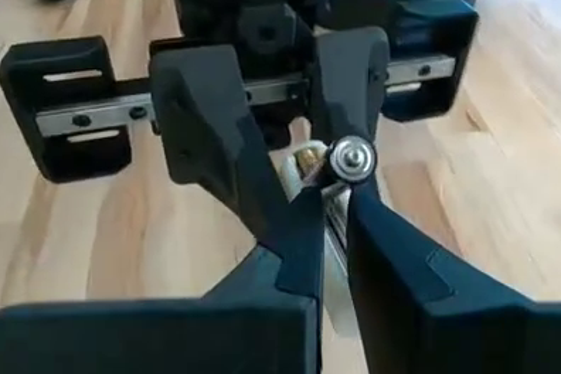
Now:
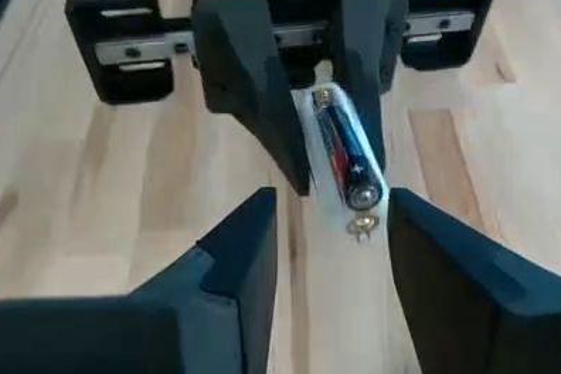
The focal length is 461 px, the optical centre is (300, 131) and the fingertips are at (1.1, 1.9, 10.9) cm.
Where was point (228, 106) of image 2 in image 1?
[195, 175]
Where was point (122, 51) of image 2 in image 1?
[68, 120]
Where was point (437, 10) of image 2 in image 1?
[414, 57]
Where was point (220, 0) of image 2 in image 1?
[181, 55]
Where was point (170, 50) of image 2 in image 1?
[125, 115]
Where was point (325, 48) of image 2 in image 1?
[299, 104]
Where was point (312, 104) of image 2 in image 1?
[295, 165]
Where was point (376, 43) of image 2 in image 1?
[359, 92]
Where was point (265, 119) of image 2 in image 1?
[239, 184]
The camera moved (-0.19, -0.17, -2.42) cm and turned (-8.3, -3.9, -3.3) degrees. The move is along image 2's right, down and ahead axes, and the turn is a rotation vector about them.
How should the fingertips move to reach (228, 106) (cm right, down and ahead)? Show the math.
Match in image 1: (195, 175)
Lens distortion: small
With the camera's turn undone = (195, 175) rotated by (8.3, 3.9, 3.3) degrees = (227, 103)
Parallax in y = 103 − 106 = -3 px, too small to triangulate
Depth by eye ≈ 19.5 cm
Right of the camera = (x − centre x) × depth ÷ focal length = (228 − 300) × 19.5 ÷ 461 = -3.0 cm
Down from the camera = (y − centre y) × depth ÷ focal length = (106 − 131) × 19.5 ÷ 461 = -1.1 cm
From the fingertips = (right, down, depth) − fingertips = (-3.0, -1.1, 19.5) − (1.1, 1.9, 10.9) = (-4.1, -3.0, 8.6) cm
Between the fingers? no
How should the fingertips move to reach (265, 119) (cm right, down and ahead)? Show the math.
Match in image 1: (239, 184)
Lens distortion: small
With the camera's turn undone = (239, 184) rotated by (8.3, 3.9, 3.3) degrees = (270, 114)
Parallax in x = 270 − 265 = 5 px, too small to triangulate
Depth by eye ≈ 16.1 cm
Right of the camera = (x − centre x) × depth ÷ focal length = (265 − 300) × 16.1 ÷ 461 = -1.2 cm
Down from the camera = (y − centre y) × depth ÷ focal length = (119 − 131) × 16.1 ÷ 461 = -0.4 cm
From the fingertips = (right, down, depth) − fingertips = (-1.2, -0.4, 16.1) − (1.1, 1.9, 10.9) = (-2.3, -2.3, 5.2) cm
Between the fingers? no
